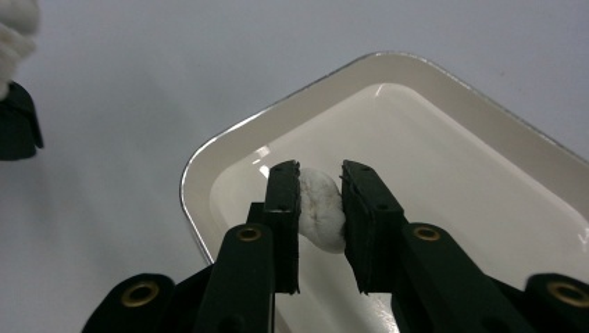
What's the z-distance of the tray at pixel (x=229, y=139) from the camera? Tell me briefly.
It's 0.151 meters away.
In this picture, how far from the camera is the point at (x=357, y=299)? Tell me briefly.
That's 0.118 meters.
Verify: the loose white marshmallow at pixel (x=320, y=208) has smaller depth from the camera than the point at (x=418, y=78). (yes/no)
Yes
Looking at this photo, what's the depth of the point at (x=134, y=27)? Tell me briefly.
Around 0.243 meters.
Which is the more distant of the point at (x=514, y=317) and the point at (x=225, y=25)? Tell me briefly.
The point at (x=225, y=25) is farther.
Can you tell me which is farther away, the point at (x=292, y=121) or the point at (x=382, y=210)? Tell me briefly.
The more distant is the point at (x=292, y=121).
Calculate the distance from the loose white marshmallow at pixel (x=320, y=208) to the point at (x=382, y=210). Tell me briefly.
I get 0.025 meters.
Please determine how far apart the tray at pixel (x=229, y=139) and the point at (x=292, y=121) are. Tell me briefly.
Roughly 0.036 meters in a straight line.
